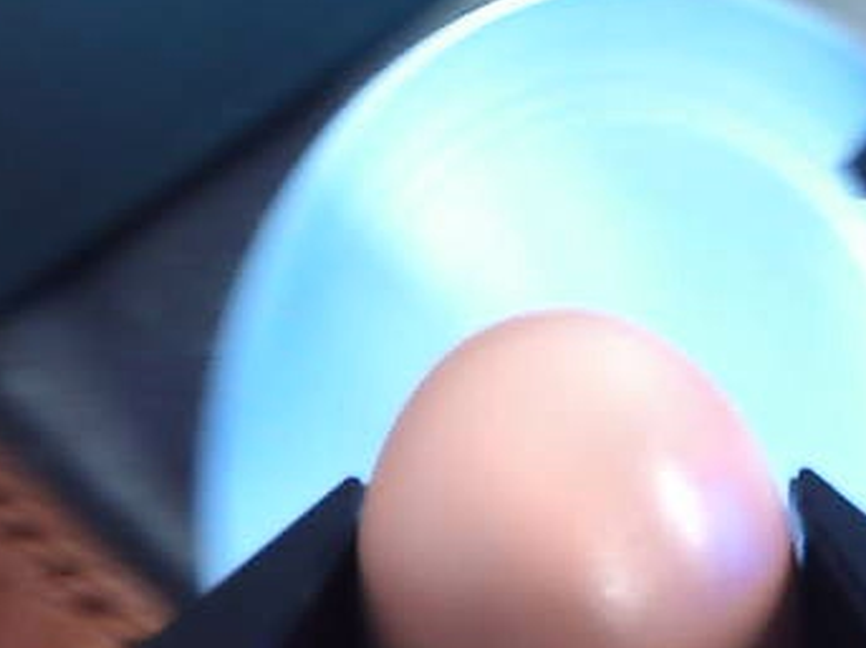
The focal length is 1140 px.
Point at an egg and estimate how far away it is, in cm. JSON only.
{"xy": [579, 555], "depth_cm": 9.4}
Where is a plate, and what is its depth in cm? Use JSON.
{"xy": [624, 142], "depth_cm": 27.7}
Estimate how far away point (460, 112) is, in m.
0.26
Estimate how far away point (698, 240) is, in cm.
28.5
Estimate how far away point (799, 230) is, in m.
0.29
